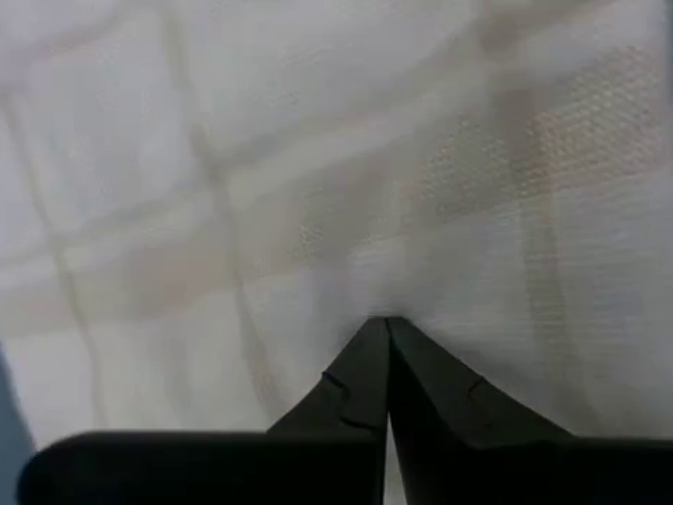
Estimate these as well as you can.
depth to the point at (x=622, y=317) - 8.9 centimeters.
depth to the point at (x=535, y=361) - 9.8 centimeters.
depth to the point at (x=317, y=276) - 11.6 centimeters.
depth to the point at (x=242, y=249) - 12.3 centimeters.
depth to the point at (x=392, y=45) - 9.5 centimeters.
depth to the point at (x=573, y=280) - 9.1 centimeters.
